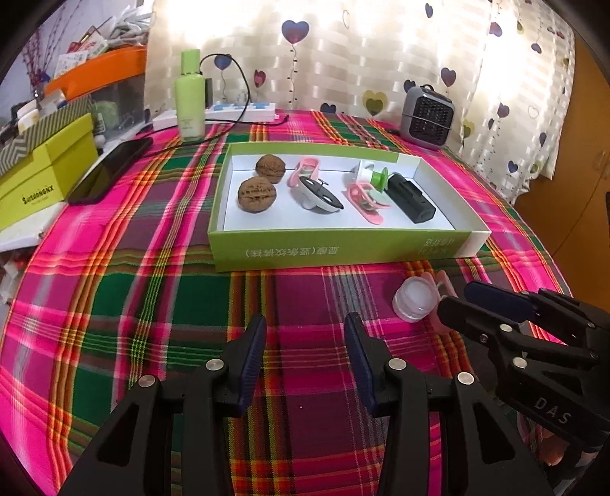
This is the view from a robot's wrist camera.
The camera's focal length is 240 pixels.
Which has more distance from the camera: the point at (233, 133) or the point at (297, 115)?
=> point at (297, 115)
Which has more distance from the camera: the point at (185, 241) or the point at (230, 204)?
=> point at (230, 204)
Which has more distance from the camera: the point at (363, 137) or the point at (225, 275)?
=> point at (363, 137)
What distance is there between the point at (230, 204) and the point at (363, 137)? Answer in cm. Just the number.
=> 30.7
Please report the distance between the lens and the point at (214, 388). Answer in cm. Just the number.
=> 6.7
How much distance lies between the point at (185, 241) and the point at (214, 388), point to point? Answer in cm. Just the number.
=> 13.1
